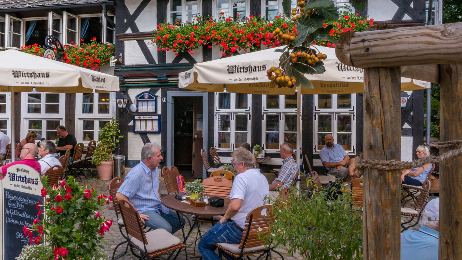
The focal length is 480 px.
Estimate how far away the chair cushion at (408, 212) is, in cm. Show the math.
Opposite edges: (400, 210), (419, 213)
True span ≈ 23.6 cm
Span in the image = √((419 - 400)² + (213 - 210)²) = 19 px
Distance from the camera = focal length · true span / span in the image = 480 · 23.6 / 19 = 596.2 cm
